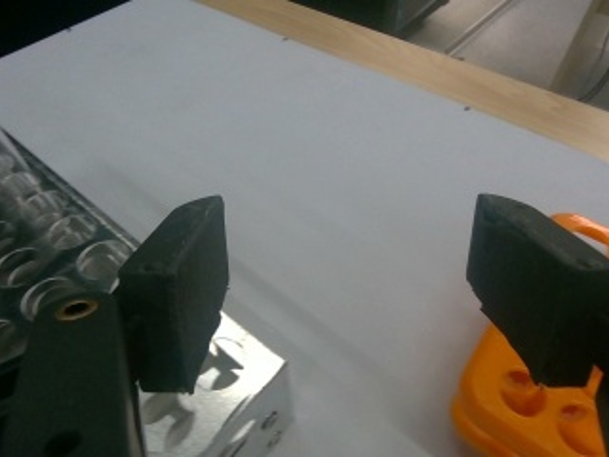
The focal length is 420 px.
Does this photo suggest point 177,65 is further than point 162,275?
Yes

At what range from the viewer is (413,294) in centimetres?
23.9

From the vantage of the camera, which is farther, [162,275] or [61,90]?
[61,90]

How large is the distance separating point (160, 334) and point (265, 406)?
9.2 cm

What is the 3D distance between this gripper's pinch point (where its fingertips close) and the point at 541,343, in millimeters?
52

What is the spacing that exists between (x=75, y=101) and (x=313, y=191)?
23.4 centimetres

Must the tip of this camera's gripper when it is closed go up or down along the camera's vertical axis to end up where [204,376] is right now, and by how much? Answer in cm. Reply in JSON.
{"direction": "down", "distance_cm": 4.3}

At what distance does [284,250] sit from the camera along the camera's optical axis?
0.261 meters

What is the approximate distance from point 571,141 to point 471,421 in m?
0.285

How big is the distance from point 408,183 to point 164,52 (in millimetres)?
284

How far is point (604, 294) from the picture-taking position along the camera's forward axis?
0.064 metres

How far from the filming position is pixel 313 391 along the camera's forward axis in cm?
20.8

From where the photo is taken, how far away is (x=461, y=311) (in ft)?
0.757

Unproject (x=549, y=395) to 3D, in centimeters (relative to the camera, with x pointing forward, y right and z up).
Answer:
(15.6, 9.5, -6.5)

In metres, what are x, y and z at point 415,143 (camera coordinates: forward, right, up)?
(0.320, 0.087, 0.066)

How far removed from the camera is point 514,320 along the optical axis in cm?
7.9

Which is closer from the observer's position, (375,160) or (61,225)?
(61,225)

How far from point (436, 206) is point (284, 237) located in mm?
106

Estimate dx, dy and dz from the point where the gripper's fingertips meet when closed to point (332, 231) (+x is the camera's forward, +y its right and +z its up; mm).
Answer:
(157, 5, 5)

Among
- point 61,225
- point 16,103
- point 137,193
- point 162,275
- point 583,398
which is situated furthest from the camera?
point 16,103

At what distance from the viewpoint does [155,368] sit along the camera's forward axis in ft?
0.244

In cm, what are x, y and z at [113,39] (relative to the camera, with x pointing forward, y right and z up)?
(43.3, -19.8, 19.6)

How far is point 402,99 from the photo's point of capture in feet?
1.165

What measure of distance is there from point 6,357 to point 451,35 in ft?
6.585

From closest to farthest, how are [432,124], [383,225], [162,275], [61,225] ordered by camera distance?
[162,275] < [61,225] < [383,225] < [432,124]

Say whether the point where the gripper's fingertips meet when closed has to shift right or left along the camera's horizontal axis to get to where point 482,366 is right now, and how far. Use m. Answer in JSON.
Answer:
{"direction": "right", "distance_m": 0.059}

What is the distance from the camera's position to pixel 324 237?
0.267m
